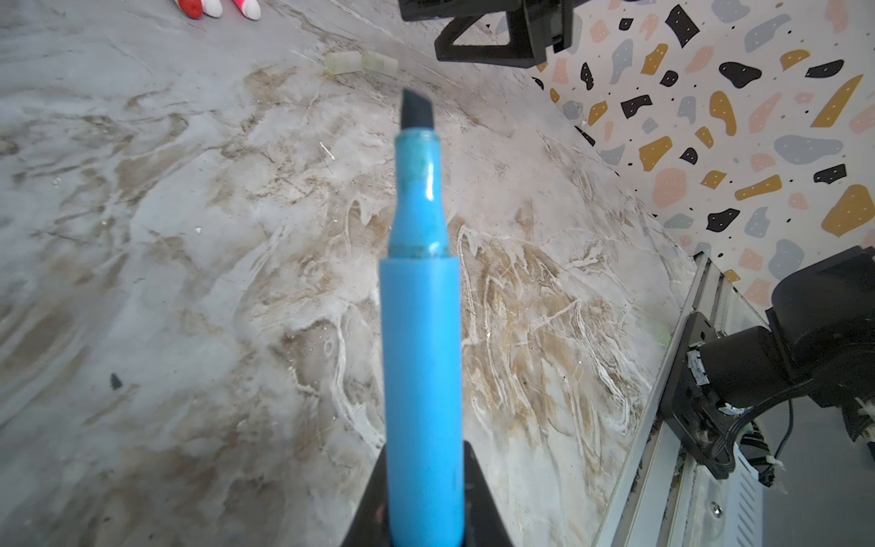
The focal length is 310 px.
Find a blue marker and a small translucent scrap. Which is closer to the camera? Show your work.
Blue marker: pixel (417, 238), depth ≈ 5.1 cm
Small translucent scrap: pixel (342, 61), depth ≈ 29.1 cm
Compare the depths: 5.1 < 29.1
Closer to the camera: blue marker
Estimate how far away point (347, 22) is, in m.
0.349
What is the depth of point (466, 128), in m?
0.359
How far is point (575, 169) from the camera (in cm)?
45.3
